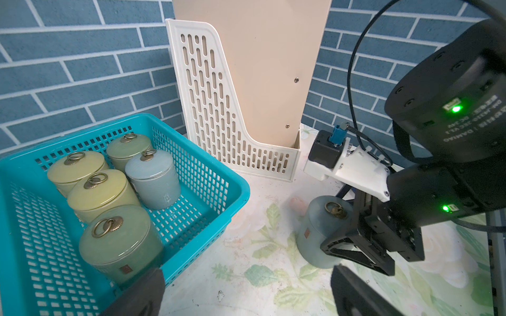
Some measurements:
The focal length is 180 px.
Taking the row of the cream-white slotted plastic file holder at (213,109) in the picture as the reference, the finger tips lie below it.
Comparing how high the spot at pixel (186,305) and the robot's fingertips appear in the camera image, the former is lower.
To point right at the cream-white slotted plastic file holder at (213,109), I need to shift 7 centimeters to the left and 3 centimeters up.
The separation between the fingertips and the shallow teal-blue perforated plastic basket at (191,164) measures 28 centimeters.
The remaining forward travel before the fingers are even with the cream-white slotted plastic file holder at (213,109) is 30 centimeters.
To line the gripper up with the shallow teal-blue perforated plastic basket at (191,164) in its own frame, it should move 11 centimeters to the left and 6 centimeters down.
